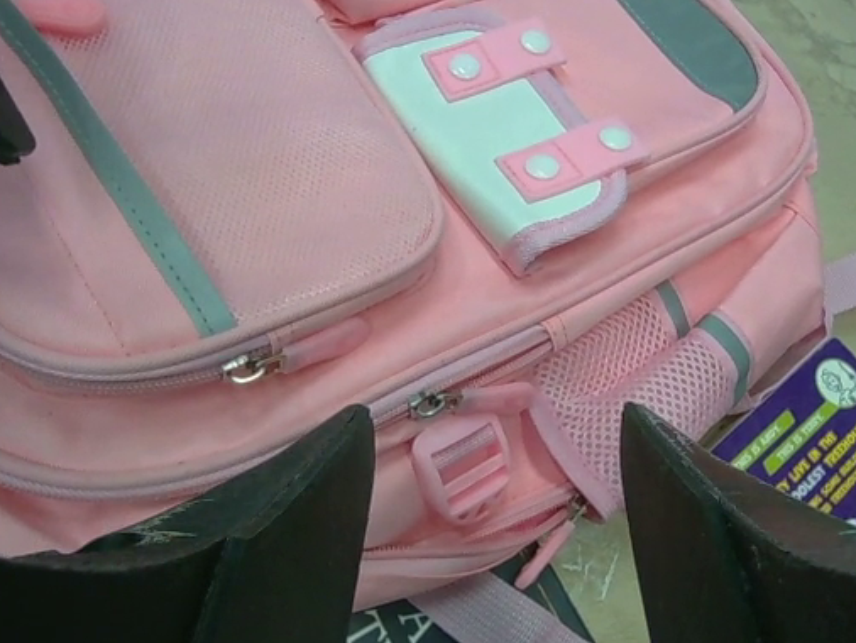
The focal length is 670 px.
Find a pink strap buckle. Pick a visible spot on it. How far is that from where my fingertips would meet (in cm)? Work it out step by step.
Where the fingertips would meet: at (496, 419), depth ≈ 14.9 cm
Pink strap buckle: at (460, 456), depth ≈ 21.6 cm
Forward = object depth - fingertip depth = 21.6 - 14.9 = 6.7 cm
Right of the fingertips ≈ -1.2 cm
Down from the fingertips ≈ 2.0 cm
Total distance = √(forward² + right² + down²) = √(6.7² + (-1.2)² + 2.0²) = 7.1 cm
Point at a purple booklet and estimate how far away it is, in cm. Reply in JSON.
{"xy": [833, 439], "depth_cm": 28.9}
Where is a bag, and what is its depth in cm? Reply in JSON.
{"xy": [472, 183], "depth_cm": 23.1}
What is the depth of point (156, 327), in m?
0.174
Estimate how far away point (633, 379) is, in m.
0.247
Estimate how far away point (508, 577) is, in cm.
24.3
